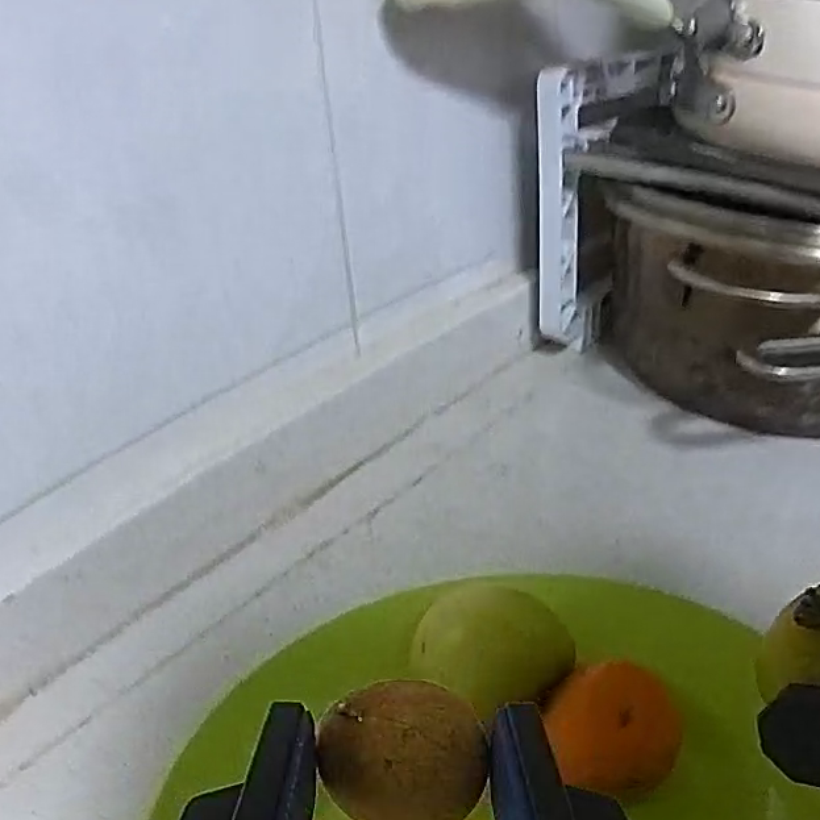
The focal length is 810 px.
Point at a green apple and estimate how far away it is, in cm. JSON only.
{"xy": [487, 645], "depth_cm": 23.1}
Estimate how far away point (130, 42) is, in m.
0.24
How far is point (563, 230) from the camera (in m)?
0.42
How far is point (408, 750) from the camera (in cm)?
11.6
